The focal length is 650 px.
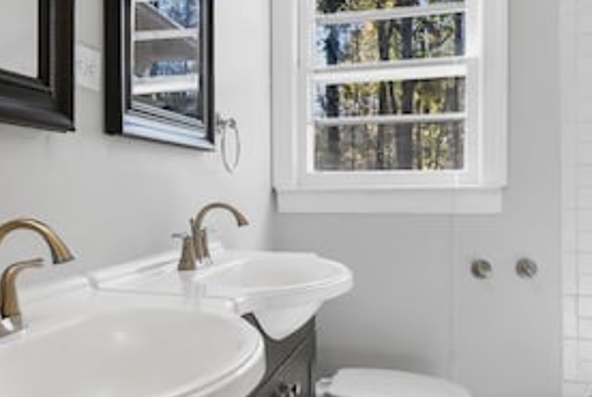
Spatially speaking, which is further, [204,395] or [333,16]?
[333,16]

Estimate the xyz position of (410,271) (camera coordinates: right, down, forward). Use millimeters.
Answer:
(444, 293, 2766)

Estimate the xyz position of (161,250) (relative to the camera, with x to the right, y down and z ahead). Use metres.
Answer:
(-0.38, 0.14, 1.75)

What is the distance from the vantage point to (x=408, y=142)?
9.21 ft

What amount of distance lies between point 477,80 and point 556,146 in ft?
1.26

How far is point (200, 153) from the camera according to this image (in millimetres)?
2068

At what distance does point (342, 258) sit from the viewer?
284 cm

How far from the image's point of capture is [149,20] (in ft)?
5.45

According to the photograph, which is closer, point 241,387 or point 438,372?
point 241,387

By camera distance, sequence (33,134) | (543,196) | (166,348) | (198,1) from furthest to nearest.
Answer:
1. (543,196)
2. (198,1)
3. (33,134)
4. (166,348)

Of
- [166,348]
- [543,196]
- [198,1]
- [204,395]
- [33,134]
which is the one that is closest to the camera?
[204,395]

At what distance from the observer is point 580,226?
263cm

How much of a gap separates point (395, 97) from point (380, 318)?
0.92 meters

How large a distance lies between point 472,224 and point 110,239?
5.43ft

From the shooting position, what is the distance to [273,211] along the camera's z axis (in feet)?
9.46

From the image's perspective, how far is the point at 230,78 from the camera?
7.69 ft

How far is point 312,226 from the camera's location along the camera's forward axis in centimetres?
286

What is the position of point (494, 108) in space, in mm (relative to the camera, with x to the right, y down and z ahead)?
(746, -355, 2669)

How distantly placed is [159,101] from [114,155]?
0.25 metres

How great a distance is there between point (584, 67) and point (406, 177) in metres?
0.75

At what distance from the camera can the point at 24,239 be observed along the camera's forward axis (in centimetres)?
119

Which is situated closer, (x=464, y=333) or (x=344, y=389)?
(x=344, y=389)

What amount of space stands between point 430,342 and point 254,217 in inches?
34.1
